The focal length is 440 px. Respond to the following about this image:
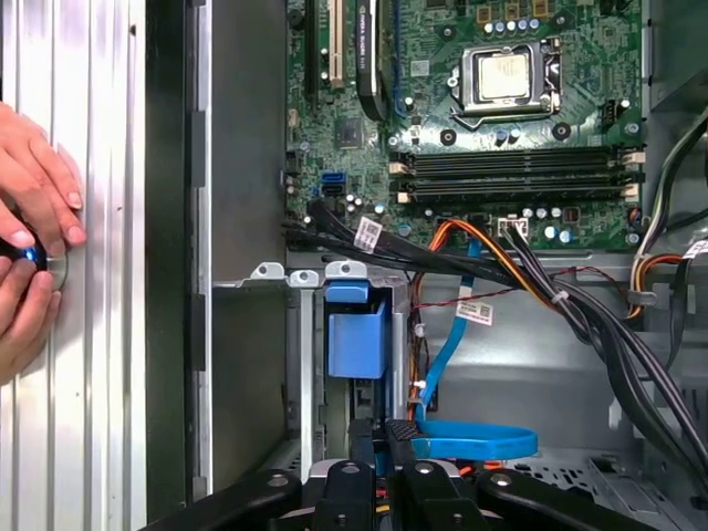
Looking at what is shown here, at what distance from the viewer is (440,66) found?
314mm

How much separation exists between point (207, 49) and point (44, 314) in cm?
30.8

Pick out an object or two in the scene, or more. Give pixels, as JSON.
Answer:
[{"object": "flat blue ribbon cable", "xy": [476, 440]}]

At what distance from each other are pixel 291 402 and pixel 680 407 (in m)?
0.248

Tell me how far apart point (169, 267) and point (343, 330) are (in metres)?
0.076

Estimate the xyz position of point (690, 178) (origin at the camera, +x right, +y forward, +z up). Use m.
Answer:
(0.222, 0.283, 0.061)

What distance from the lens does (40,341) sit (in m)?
0.390

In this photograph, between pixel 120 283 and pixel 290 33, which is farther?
pixel 120 283

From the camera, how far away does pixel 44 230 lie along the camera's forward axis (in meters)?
0.364

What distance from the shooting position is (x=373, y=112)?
27.9 centimetres

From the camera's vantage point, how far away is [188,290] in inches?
7.14

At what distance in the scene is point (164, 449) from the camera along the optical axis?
0.590 feet

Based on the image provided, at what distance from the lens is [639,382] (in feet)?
0.663

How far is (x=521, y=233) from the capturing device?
0.272 meters

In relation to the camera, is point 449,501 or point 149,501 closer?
point 449,501

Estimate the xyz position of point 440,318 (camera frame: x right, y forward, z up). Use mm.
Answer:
(66, 329, -35)

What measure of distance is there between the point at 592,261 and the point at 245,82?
9.90 inches

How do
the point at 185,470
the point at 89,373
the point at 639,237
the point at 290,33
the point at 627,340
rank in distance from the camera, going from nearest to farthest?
the point at 185,470, the point at 627,340, the point at 639,237, the point at 290,33, the point at 89,373
